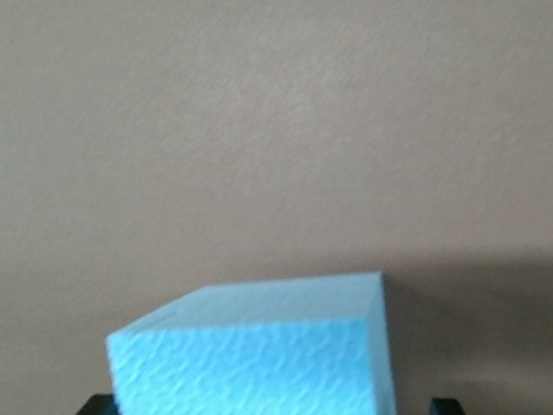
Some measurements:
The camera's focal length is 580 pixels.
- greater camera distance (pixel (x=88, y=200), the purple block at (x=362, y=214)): not in view
- the blue block at (x=255, y=411) depth (from camera) (metres): 0.130
